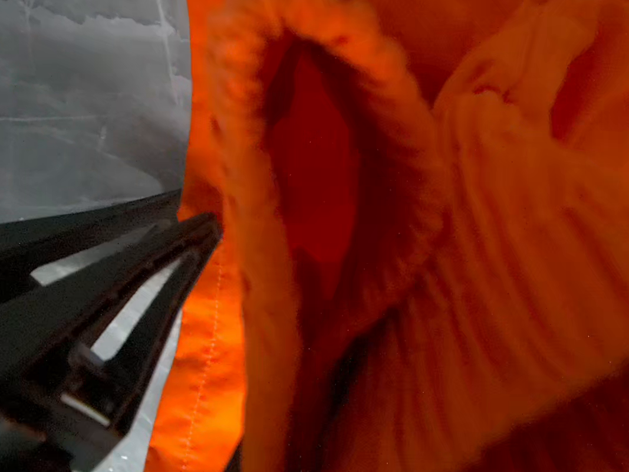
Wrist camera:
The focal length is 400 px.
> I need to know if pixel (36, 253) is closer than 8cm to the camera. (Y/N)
N
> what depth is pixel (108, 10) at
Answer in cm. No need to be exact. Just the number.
15
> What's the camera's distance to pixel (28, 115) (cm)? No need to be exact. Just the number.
17
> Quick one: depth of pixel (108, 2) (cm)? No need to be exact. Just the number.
15
